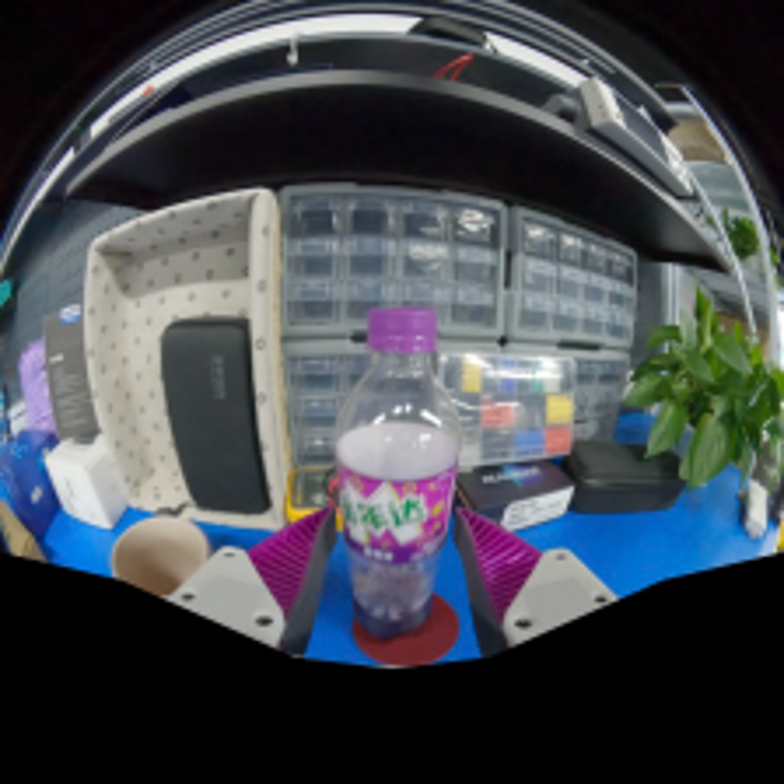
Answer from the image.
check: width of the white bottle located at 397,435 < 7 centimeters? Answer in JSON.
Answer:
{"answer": true}
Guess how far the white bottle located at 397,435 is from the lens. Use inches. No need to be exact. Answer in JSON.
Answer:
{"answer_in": 5}
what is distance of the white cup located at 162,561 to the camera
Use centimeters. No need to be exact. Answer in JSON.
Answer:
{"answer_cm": 17}
